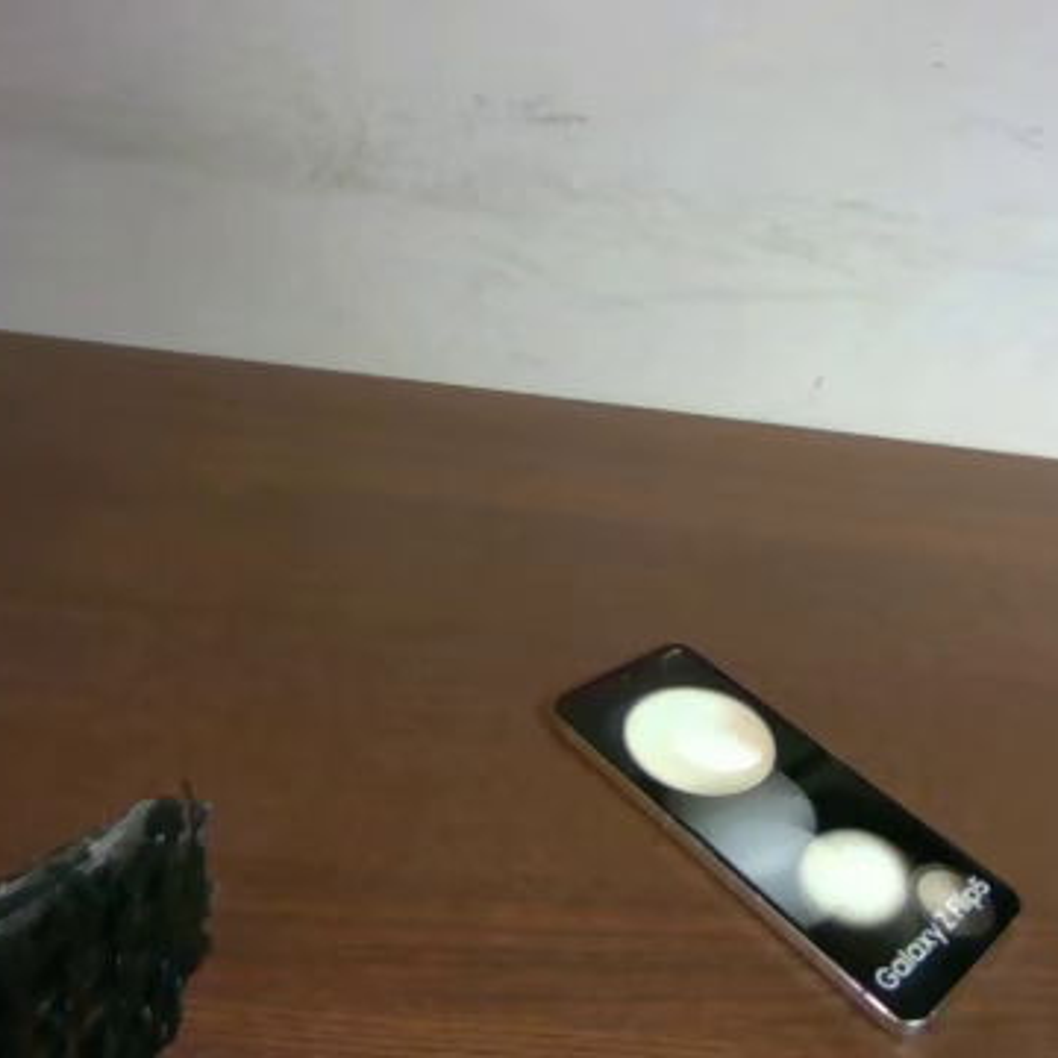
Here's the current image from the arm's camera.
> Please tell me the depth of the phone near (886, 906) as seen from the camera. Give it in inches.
11.9 in
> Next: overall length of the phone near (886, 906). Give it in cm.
16.4 cm
